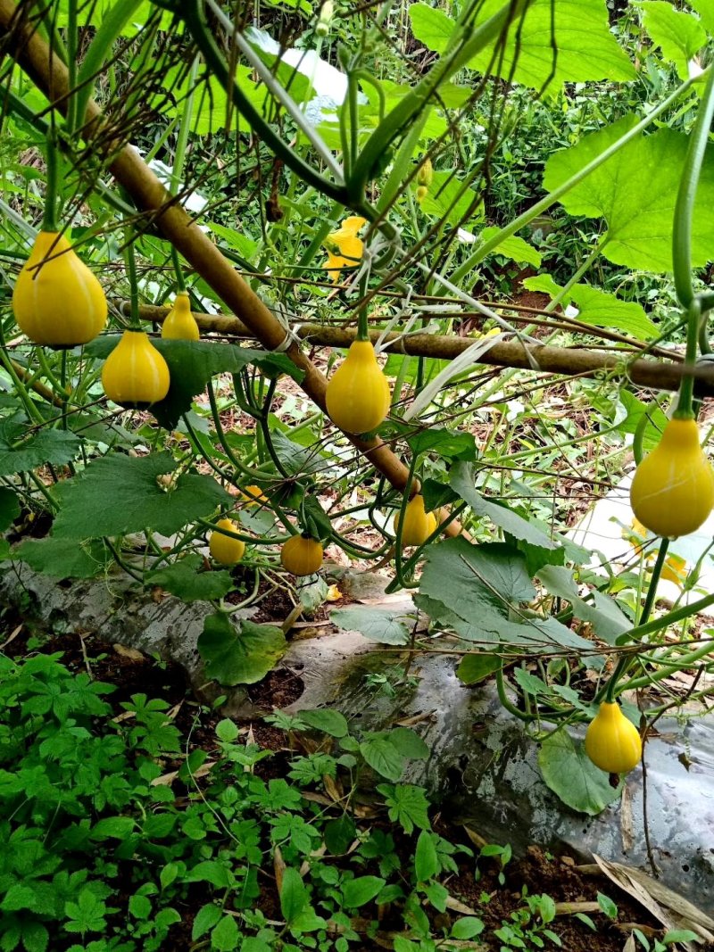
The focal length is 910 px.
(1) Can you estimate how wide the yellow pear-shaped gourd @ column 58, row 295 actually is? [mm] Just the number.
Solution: 96
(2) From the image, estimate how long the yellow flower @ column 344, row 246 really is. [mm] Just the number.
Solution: 95
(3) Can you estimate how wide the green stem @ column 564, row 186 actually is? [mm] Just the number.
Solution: 8
